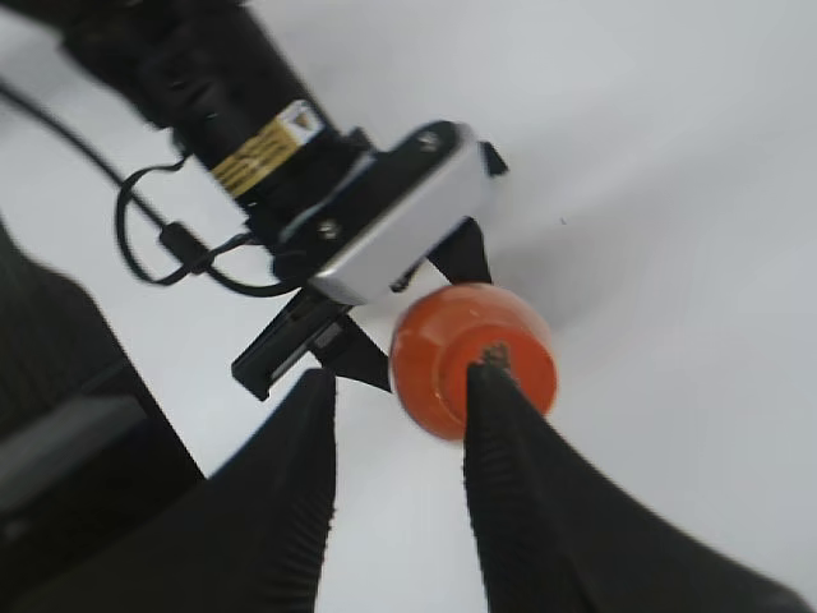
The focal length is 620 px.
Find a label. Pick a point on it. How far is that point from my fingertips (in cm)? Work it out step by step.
Where the fingertips would meet: pixel (405, 414), depth ~ 12.1 cm
Label: pixel (296, 124), depth ~ 26.1 cm
Forward = object depth - fingertip depth = 26.1 - 12.1 = 14.0 cm
Right of the fingertips ~ -4.6 cm
Down from the fingertips ~ -9.1 cm
Distance = sqrt(forward**2 + right**2 + down**2) = sqrt(14.0**2 + (-4.6)**2 + (-9.1)**2) = 17.3 cm
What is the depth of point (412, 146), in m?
0.221
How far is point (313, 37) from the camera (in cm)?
43.1
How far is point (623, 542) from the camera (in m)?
0.066
